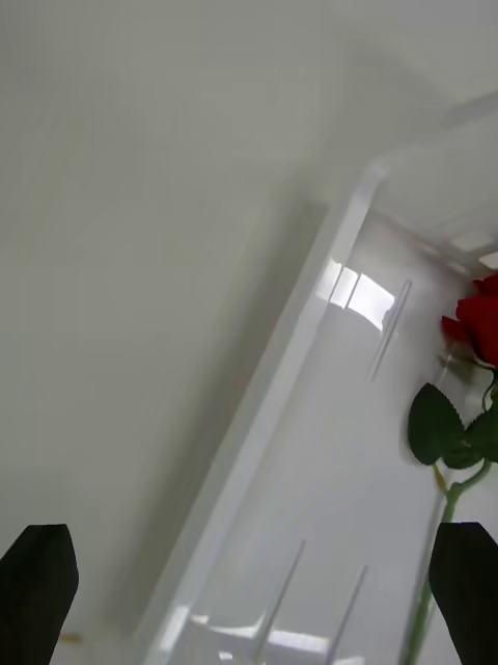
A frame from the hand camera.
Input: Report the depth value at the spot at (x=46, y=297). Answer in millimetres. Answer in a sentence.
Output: The z-distance from the camera to the spot at (x=46, y=297) is 222 mm.
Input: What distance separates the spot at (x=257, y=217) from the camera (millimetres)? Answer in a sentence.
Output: The z-distance from the camera to the spot at (x=257, y=217) is 255 mm.
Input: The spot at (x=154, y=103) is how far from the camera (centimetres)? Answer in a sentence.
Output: The spot at (x=154, y=103) has a depth from the camera of 24.0 cm.
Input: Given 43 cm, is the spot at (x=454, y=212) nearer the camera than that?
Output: Yes.
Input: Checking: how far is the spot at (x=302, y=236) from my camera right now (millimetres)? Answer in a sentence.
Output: The spot at (x=302, y=236) appears at a camera distance of 262 mm.
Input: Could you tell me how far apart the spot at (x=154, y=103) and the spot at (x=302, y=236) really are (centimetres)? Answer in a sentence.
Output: The 3D distance between the spot at (x=154, y=103) and the spot at (x=302, y=236) comes to 11.9 cm.
